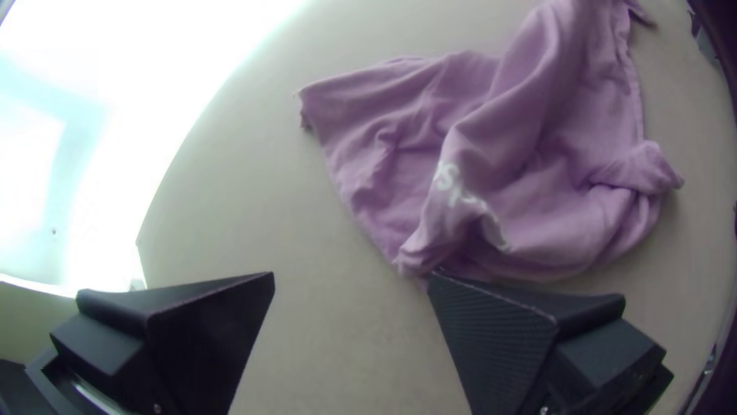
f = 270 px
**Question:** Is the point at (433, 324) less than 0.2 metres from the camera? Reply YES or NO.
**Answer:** YES.

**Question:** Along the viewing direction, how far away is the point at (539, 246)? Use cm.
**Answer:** Its depth is about 11.6 centimetres.

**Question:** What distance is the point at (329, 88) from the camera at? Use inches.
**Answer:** About 8.7 inches from the camera.

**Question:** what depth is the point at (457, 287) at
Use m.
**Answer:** Maybe 0.084 metres.

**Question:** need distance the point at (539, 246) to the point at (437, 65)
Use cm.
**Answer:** Around 15.1 centimetres.

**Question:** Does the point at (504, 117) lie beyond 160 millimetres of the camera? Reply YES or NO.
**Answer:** NO.

